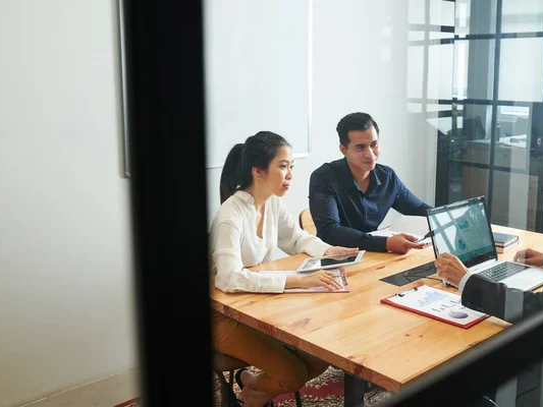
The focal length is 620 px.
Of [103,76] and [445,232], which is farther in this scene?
[103,76]

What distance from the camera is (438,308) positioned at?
4.18 feet

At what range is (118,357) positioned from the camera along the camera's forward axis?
6.62 ft

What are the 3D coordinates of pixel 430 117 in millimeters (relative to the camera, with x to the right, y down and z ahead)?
(776, -420, 3001)

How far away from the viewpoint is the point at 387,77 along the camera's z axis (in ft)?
9.23

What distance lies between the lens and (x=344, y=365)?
105 centimetres

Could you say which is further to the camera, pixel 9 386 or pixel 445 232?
pixel 9 386

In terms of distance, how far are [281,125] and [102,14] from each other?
853 mm

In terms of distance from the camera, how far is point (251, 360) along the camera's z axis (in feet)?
4.63

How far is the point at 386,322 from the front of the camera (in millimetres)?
1214

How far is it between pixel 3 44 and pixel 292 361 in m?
1.14

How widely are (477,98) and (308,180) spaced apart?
0.94 metres

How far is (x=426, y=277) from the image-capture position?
1495 millimetres

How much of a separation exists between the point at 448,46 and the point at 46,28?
1916 mm

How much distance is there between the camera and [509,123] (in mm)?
2796

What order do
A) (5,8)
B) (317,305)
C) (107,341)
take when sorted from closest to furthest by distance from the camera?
(317,305), (5,8), (107,341)

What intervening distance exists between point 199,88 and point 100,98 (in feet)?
5.75

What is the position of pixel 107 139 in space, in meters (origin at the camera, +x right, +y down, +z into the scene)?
(-0.50, -0.19, 1.89)

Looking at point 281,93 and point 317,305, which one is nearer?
point 317,305

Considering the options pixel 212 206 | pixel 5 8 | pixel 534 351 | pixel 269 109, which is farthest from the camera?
pixel 269 109

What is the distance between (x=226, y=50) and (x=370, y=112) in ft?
2.61

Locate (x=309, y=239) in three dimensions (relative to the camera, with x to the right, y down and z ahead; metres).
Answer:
(0.11, 0.10, 1.77)

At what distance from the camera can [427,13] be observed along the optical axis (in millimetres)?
2904
